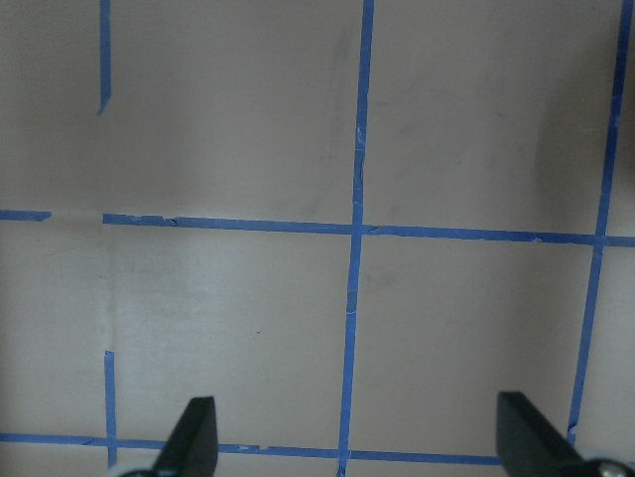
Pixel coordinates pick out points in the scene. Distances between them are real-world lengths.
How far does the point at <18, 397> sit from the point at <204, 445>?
0.464 m
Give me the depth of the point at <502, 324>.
0.462 m
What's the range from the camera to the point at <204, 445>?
0.131 m
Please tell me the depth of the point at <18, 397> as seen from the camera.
0.482 m
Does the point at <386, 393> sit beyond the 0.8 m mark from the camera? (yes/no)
no
